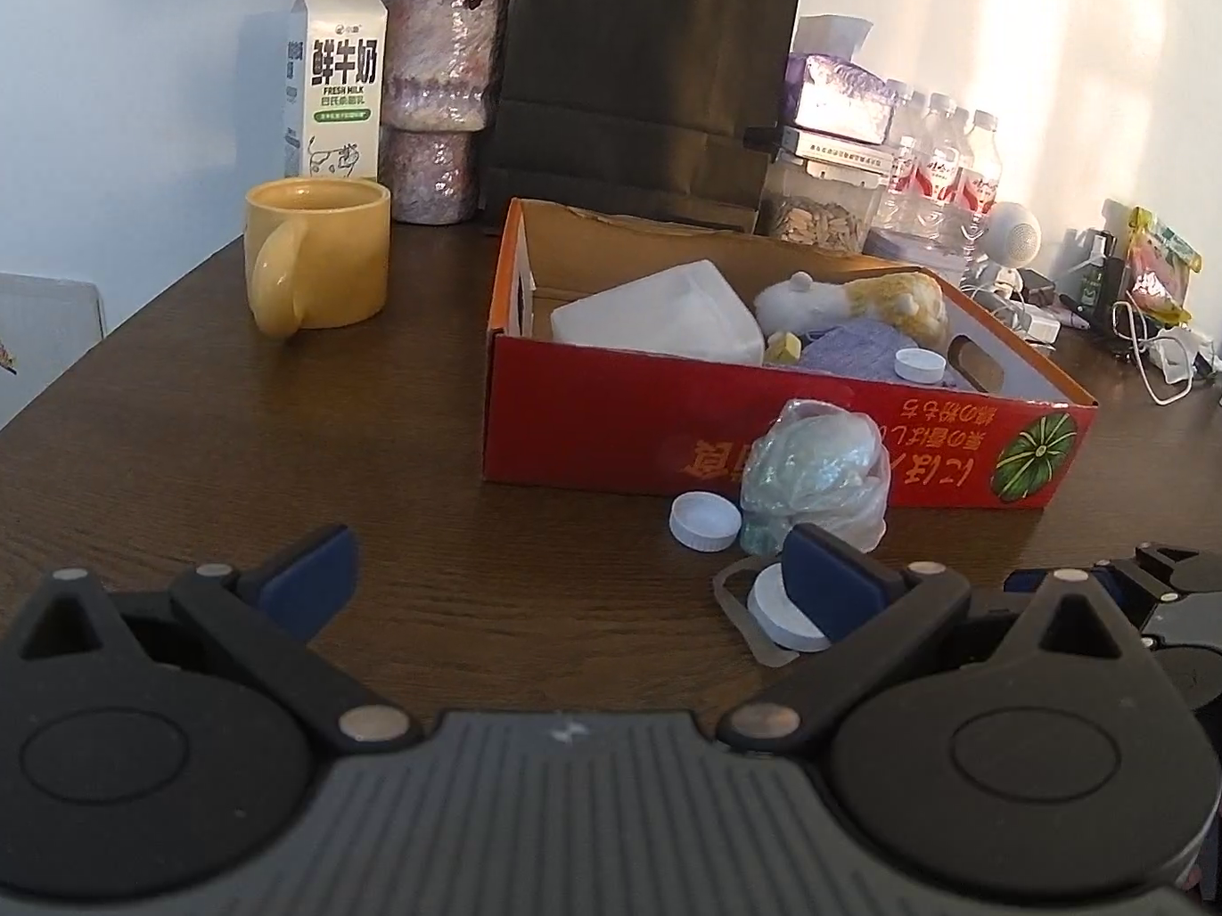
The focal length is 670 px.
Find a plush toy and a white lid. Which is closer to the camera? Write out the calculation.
Plush toy: pixel (800, 304), depth ≈ 43.0 cm
White lid: pixel (707, 520), depth ≈ 26.5 cm
Compare the depths: 26.5 < 43.0
Answer: white lid
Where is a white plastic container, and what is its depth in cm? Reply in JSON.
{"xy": [682, 312], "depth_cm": 30.1}
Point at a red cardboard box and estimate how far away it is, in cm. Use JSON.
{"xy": [573, 416], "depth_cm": 26.5}
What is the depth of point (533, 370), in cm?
25.5
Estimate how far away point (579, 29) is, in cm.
53.9
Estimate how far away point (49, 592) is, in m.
0.068
